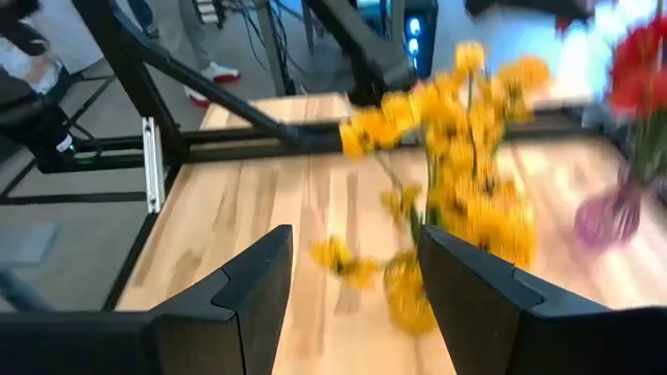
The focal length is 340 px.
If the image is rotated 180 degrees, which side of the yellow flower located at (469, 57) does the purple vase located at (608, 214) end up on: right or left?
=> left
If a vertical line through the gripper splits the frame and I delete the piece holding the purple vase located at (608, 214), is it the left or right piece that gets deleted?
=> right
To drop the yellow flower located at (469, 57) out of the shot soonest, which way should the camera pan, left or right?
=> left
